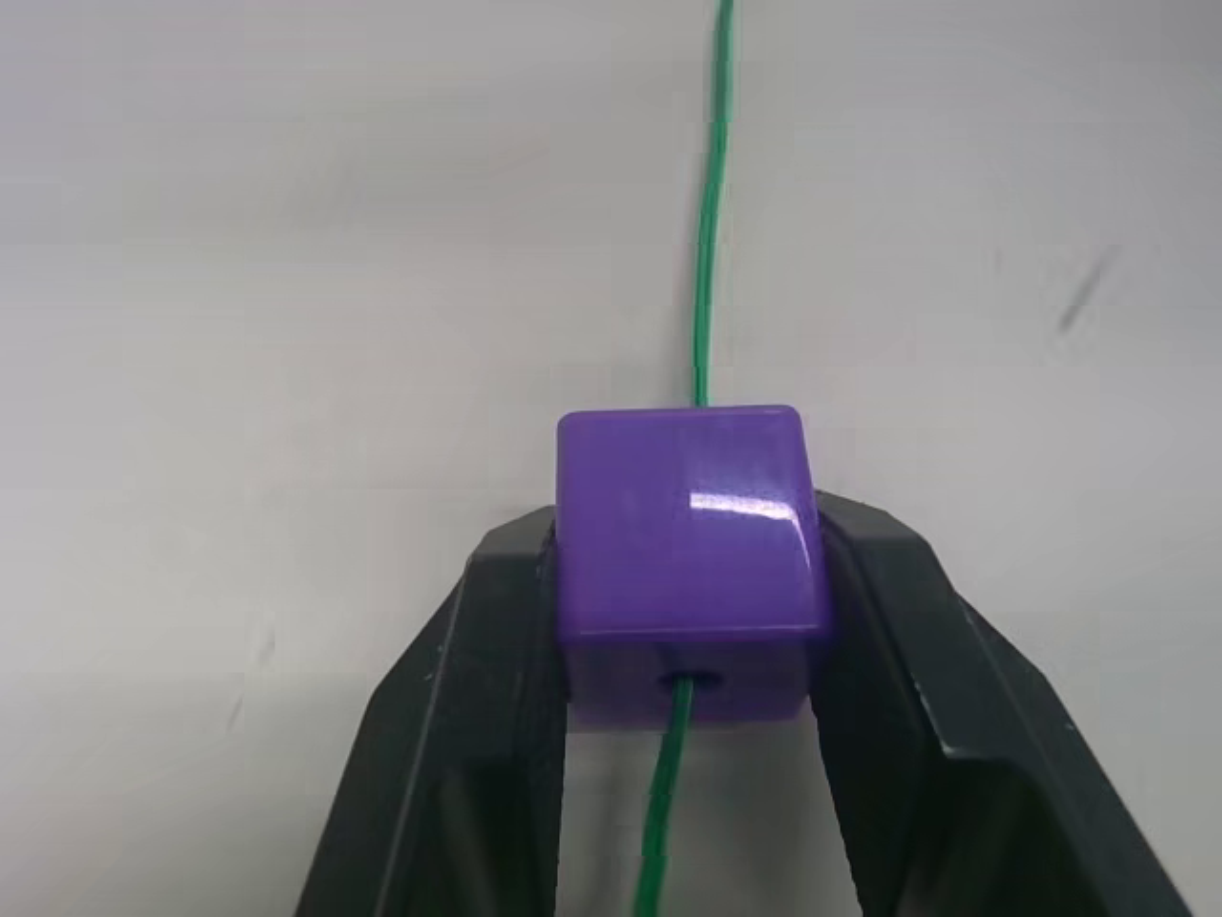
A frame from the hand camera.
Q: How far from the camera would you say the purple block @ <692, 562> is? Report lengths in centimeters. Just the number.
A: 7.6
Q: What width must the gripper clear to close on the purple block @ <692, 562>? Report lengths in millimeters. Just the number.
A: 27
